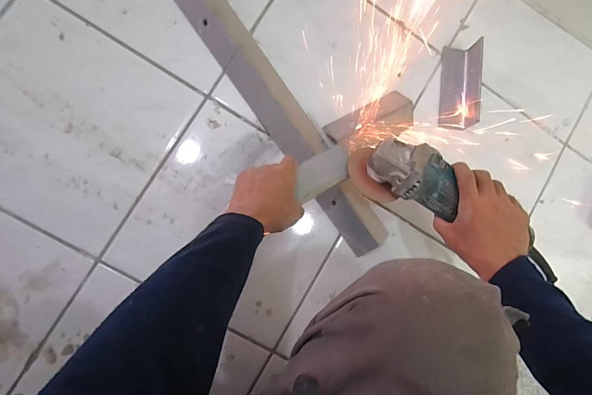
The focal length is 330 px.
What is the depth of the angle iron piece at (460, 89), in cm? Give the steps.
Edge pixels: (462, 49), (458, 130)
Actual size ~ 14.4 cm
Apparent size = sqrt((462 - 458)**2 + (130 - 49)**2) = 81 px
Depth = focal length * actual size / apparent size = 330 * 14.4 / 81 = 58.7 cm
